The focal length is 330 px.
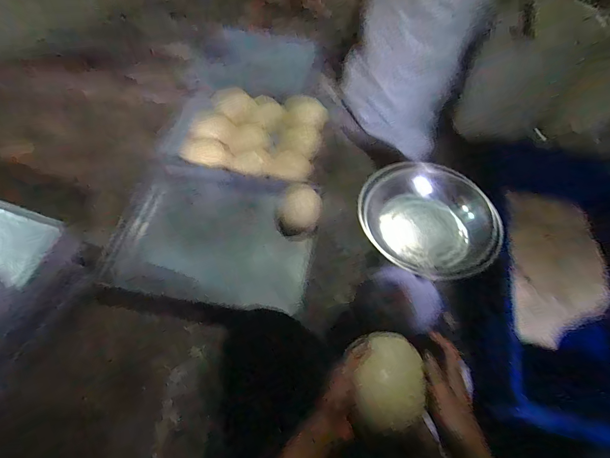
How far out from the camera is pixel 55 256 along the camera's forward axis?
79.4 centimetres

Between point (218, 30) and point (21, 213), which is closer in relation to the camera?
point (21, 213)

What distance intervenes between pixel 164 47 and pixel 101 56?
0.802 feet

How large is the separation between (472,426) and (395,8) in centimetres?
94.2

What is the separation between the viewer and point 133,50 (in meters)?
1.360

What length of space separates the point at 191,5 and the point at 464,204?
1502 mm

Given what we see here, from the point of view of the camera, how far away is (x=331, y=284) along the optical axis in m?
0.809

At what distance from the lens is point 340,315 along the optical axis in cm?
77.7

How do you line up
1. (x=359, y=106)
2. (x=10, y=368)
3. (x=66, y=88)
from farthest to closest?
(x=66, y=88) → (x=359, y=106) → (x=10, y=368)

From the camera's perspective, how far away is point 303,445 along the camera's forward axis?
448 mm

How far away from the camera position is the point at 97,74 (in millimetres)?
1327

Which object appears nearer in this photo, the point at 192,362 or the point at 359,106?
the point at 192,362

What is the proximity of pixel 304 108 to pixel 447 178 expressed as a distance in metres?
0.660

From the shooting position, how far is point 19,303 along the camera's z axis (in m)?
0.703

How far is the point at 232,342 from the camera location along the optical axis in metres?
0.758

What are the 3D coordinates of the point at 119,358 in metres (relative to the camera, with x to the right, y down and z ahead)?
(-0.411, 0.287, 0.733)

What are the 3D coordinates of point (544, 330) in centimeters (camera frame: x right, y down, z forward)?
(53.4, 22.6, 73.8)

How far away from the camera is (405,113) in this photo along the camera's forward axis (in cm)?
103.3

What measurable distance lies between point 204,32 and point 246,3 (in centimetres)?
25.5

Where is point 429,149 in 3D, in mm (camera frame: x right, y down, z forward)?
(405, -257, 1073)

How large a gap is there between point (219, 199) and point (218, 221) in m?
0.069

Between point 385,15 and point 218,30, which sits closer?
point 385,15

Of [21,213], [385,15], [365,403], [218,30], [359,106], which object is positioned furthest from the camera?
[218,30]
